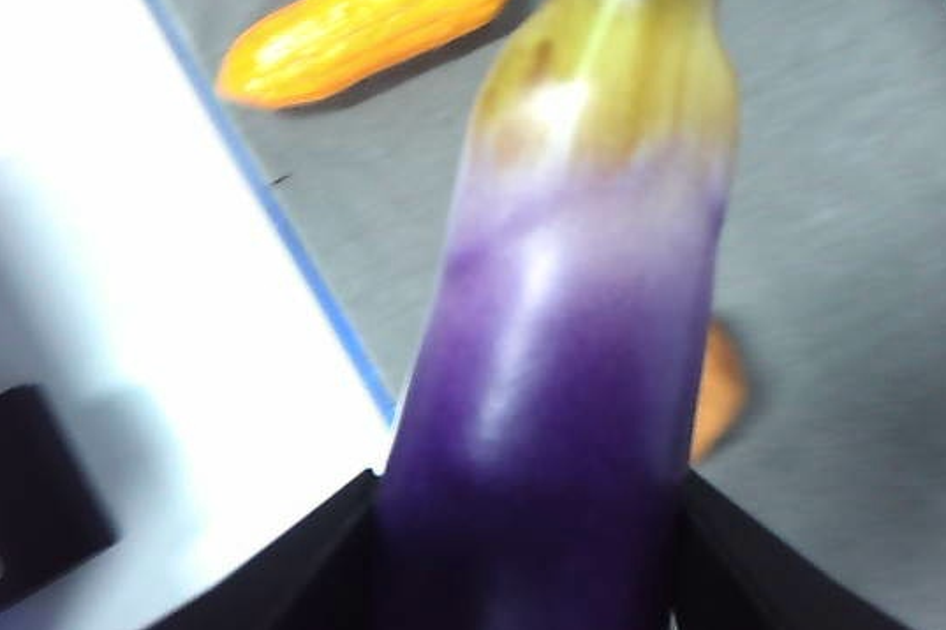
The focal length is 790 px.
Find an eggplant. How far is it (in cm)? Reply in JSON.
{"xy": [559, 391], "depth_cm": 9.4}
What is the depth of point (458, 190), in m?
0.109
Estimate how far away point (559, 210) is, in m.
0.097
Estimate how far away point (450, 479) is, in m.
0.095
